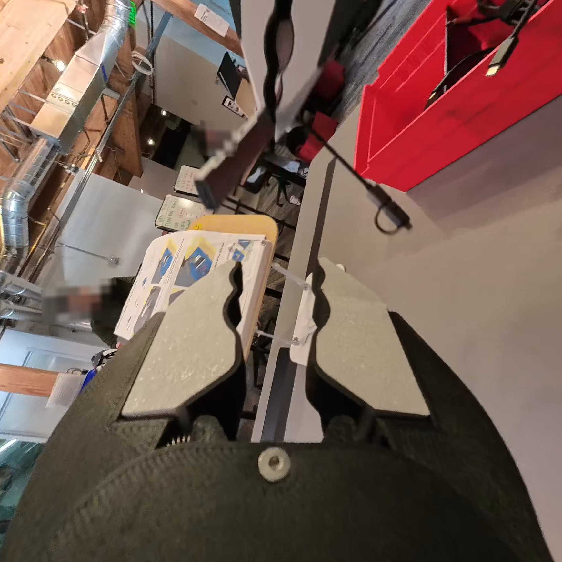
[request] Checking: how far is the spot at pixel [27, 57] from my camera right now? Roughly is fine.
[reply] 267 centimeters
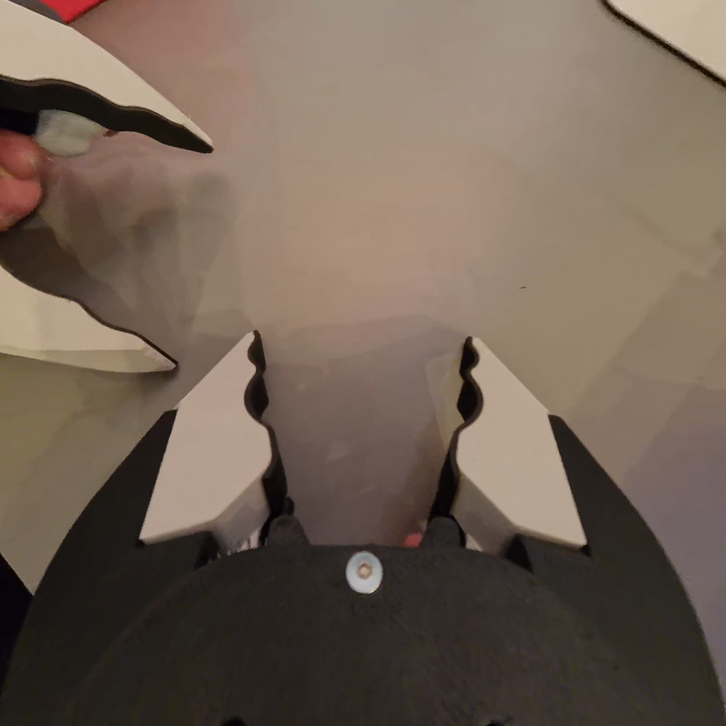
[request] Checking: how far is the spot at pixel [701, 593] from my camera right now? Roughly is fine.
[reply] 13 centimeters
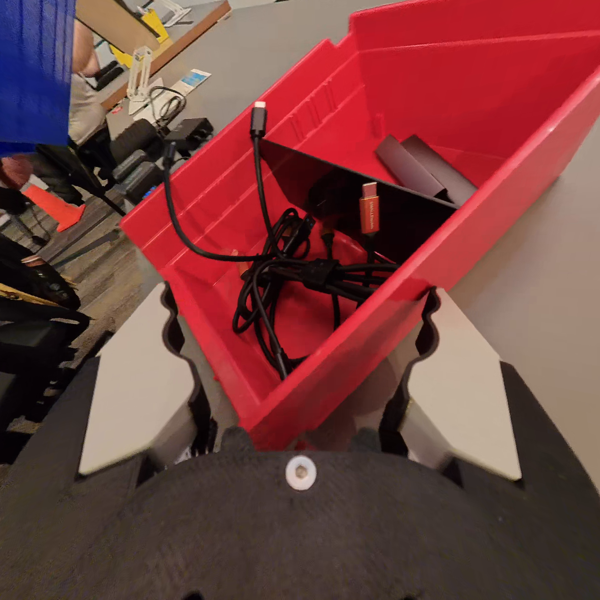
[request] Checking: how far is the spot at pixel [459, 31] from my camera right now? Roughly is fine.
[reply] 18 centimeters
